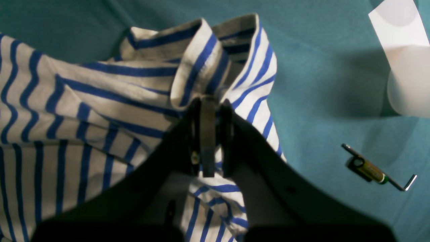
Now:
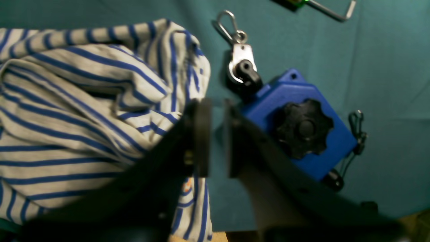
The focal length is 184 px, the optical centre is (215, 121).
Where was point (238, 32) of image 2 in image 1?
hidden
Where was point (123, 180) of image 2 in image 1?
on the gripper
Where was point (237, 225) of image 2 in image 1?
out of view
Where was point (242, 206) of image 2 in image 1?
out of view
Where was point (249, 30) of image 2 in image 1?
hidden
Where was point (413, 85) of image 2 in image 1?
out of view
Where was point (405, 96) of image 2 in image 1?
out of view
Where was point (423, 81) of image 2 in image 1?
out of view
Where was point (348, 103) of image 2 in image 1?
out of view
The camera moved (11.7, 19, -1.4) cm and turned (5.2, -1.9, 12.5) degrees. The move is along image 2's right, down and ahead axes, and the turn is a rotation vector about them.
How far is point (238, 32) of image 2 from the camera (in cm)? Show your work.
Match in image 1: hidden, so can't triangulate
Depth by eye ≈ 21.6 cm
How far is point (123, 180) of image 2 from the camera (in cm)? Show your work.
Match in image 1: it moves with the camera, so can't triangulate
Depth by eye ≈ 6.0 cm
